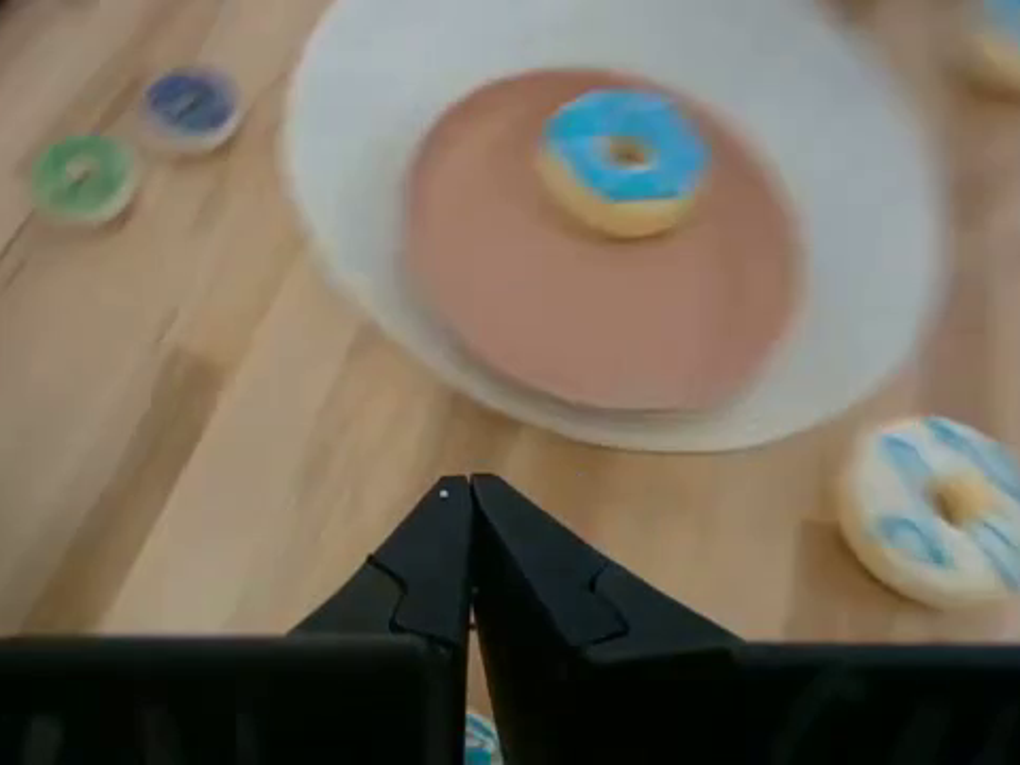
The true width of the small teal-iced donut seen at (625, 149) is 8.0 centimetres.
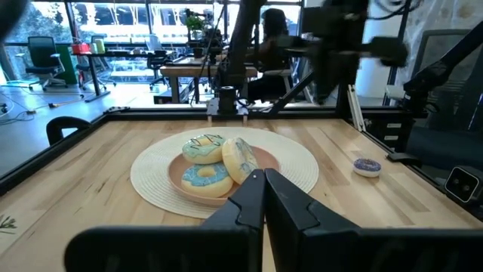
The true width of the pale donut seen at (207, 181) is 7.6 centimetres.
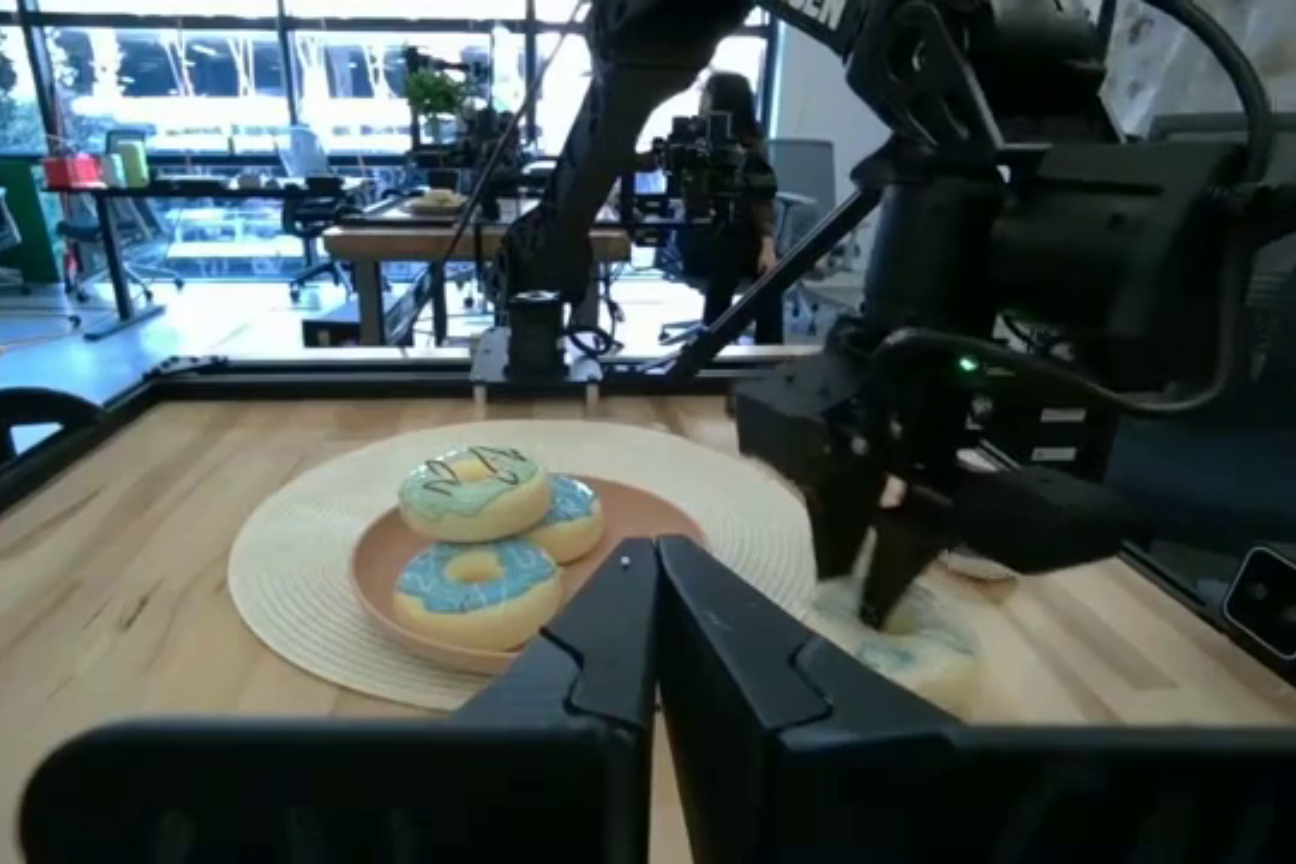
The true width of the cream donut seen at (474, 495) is 8.0 centimetres.
